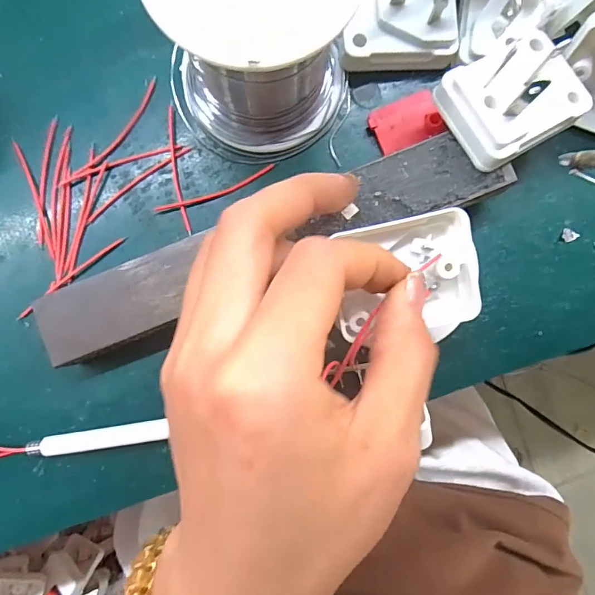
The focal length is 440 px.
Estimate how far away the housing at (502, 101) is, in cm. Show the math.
Opposite edges: (452, 135), (571, 66)
Actual size ≈ 5.0 cm
Size in the image = sqrt((571 - 452)^2 + (135 - 66)^2) = 138 px
Depth = focal length * actual size / size in the image = 440 * 5.0 / 138 = 15.9 cm
